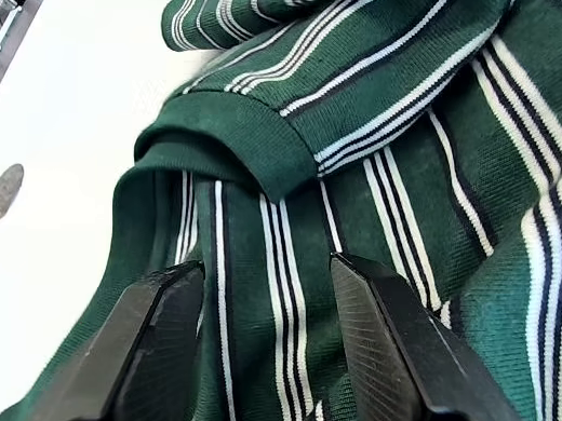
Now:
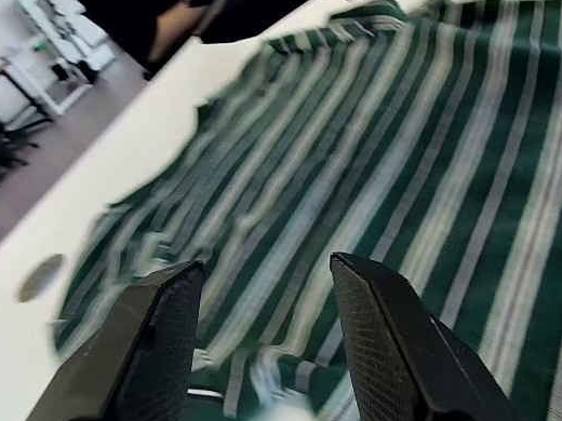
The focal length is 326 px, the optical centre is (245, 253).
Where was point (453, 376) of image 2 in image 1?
on the gripper
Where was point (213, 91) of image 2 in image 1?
out of view
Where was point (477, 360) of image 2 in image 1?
on the gripper
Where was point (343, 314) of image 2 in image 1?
on the gripper
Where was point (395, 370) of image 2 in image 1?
on the gripper
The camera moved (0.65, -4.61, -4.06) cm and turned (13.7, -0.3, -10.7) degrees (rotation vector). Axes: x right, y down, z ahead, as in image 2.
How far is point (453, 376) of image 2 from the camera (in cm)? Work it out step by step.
Same point in image 1: it moves with the camera, so can't triangulate
Estimated depth ≈ 5.5 cm
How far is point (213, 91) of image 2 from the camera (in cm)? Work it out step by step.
Same point in image 1: out of view, so can't triangulate
Estimated depth ≈ 44.8 cm
